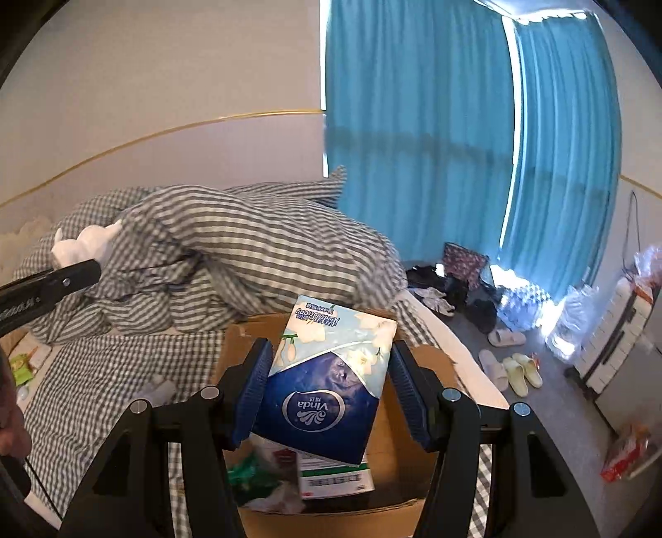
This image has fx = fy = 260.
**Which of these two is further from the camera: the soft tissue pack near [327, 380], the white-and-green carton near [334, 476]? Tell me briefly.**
Looks like the white-and-green carton.

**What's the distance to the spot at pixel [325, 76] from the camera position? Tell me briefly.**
108.3 centimeters, roughly.

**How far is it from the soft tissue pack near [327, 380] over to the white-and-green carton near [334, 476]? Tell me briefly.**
Close to 19.9 centimeters.

